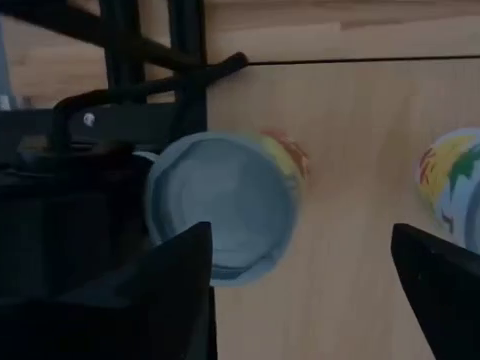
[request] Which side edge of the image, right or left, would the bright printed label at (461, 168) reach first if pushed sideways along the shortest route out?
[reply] right
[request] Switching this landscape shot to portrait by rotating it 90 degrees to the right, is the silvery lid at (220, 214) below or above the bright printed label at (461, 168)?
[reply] above
